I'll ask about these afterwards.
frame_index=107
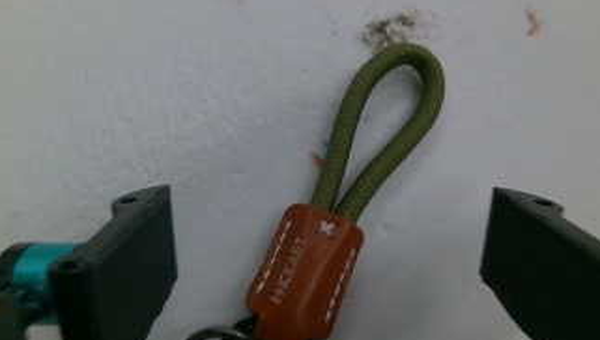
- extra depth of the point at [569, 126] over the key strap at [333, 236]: 34 millimeters
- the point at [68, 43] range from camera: 134 millimeters
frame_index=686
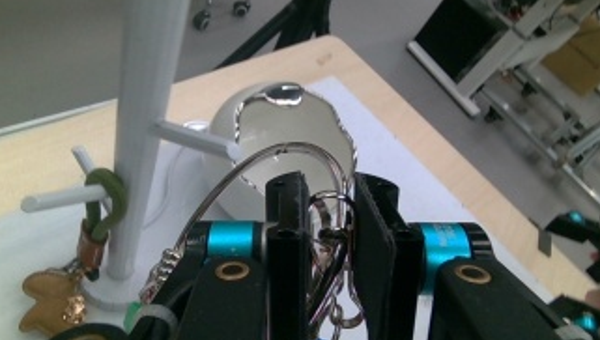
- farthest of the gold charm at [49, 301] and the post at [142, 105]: The gold charm
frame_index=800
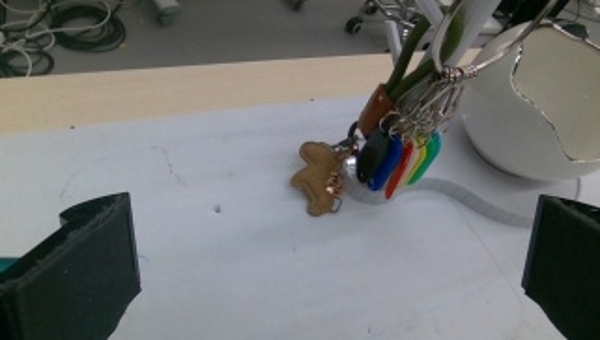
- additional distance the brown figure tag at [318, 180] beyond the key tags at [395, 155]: 40 millimeters
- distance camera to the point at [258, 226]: 277 millimeters
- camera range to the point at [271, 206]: 291 millimeters
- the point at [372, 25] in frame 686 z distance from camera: 2131 millimeters
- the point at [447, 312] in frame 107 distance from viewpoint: 122 millimeters
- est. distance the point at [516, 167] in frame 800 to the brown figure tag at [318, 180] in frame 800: 164 millimeters
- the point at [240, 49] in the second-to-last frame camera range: 1395 millimeters
